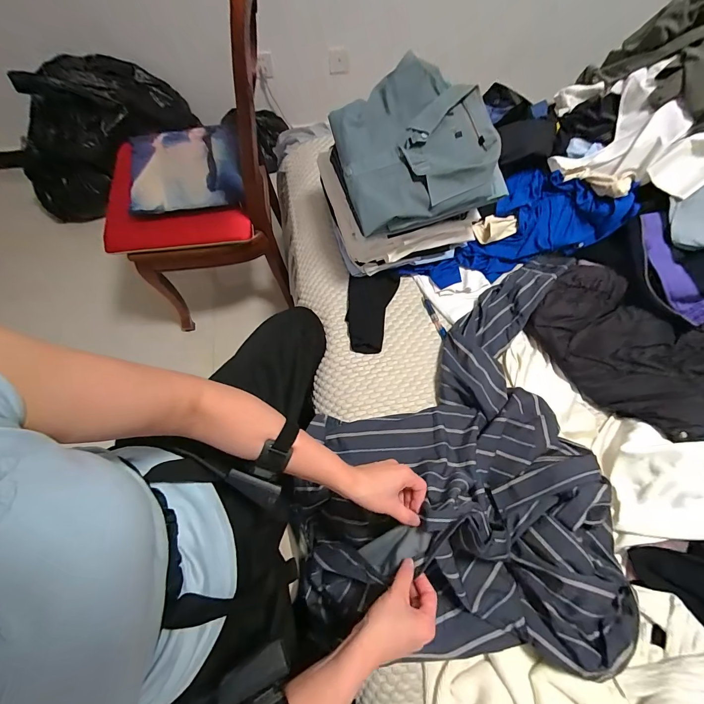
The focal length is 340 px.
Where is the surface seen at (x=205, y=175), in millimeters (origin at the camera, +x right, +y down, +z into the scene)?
(-393, -472, 913)

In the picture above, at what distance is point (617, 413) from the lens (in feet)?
2.171

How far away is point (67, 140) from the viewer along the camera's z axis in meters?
1.183

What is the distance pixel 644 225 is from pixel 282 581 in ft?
3.132

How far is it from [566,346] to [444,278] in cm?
29.0

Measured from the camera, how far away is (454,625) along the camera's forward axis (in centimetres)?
49.2

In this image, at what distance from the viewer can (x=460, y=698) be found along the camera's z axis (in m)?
0.477

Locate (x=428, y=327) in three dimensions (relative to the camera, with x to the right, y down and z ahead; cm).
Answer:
(16.8, -5.4, 75.5)

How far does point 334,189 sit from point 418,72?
26.6 cm

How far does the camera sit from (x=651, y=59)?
777mm

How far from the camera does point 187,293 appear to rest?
1.423 metres

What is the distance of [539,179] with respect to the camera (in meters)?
0.841

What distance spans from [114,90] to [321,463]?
1487 millimetres

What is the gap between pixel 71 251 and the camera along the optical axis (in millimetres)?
1423

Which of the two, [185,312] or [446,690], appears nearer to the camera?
[446,690]

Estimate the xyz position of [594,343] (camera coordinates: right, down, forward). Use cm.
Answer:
(49.1, -1.8, 69.1)

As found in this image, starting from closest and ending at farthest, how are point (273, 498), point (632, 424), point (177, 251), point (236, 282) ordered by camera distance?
point (273, 498) < point (632, 424) < point (177, 251) < point (236, 282)

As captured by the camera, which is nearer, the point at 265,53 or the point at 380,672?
the point at 380,672

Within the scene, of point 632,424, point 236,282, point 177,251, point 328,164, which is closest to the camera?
point 632,424

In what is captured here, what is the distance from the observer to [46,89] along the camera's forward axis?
1046 millimetres

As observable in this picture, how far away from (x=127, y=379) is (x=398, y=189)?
0.545 m

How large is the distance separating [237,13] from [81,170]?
3.347 feet

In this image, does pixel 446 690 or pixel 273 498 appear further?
pixel 446 690
